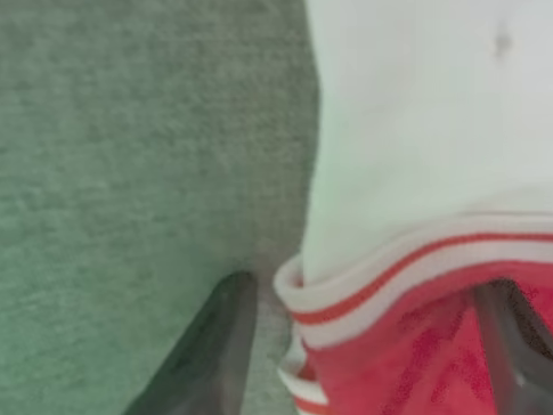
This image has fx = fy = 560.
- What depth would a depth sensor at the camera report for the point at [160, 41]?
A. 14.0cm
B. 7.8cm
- B. 7.8cm
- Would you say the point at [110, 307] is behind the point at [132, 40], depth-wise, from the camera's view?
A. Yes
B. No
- A. Yes
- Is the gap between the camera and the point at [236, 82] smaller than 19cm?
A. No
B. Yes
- B. Yes
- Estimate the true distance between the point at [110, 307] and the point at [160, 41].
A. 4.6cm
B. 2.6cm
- A. 4.6cm
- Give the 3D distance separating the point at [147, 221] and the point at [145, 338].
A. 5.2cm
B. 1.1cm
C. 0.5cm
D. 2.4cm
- D. 2.4cm
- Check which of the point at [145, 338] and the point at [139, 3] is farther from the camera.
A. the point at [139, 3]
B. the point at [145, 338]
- B. the point at [145, 338]
